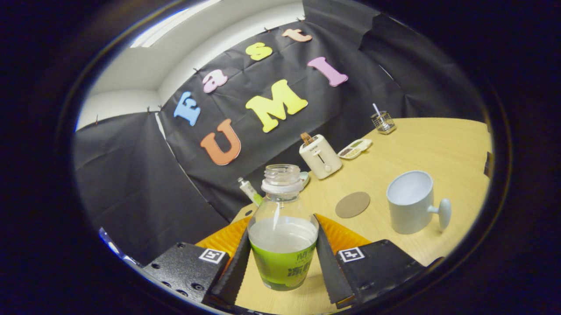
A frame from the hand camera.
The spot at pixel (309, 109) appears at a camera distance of 79cm.
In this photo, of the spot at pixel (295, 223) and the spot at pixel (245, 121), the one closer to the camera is the spot at pixel (295, 223).
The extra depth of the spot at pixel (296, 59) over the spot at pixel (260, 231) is 63cm.
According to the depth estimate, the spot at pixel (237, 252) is 7cm from the camera.
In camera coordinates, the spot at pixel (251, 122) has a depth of 85cm.
